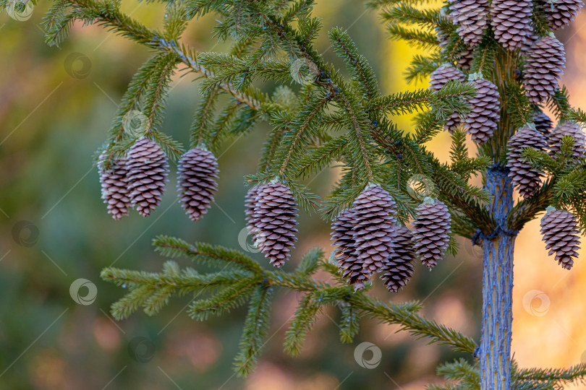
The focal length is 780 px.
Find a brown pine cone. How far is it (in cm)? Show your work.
Pixel: (275, 222)
Edges: (274, 182), (277, 266)
Apparent size = √((277 - 274)² + (266 - 182)²) = 84 px
True size ≈ 4.7 cm
Depth = focal length × true size / apparent size = 780 × 4.7 / 84 = 43.6 cm
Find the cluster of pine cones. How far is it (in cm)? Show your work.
Pixel: (152, 179)
Edges: (100, 180), (217, 178)
Apparent size = √((217 - 100)² + (180 - 178)²) = 117 px
True size ≈ 7.8 cm
Depth = focal length × true size / apparent size = 780 × 7.8 / 117 = 52.0 cm
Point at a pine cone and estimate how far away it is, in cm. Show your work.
Pixel: (373, 227)
Edges: (371, 274), (376, 184)
Apparent size = √((376 - 371)² + (274 - 184)²) = 90 px
True size ≈ 4.8 cm
Depth = focal length × true size / apparent size = 780 × 4.8 / 90 = 41.6 cm
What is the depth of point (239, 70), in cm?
44.3
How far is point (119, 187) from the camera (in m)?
0.518
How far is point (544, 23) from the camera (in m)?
0.522
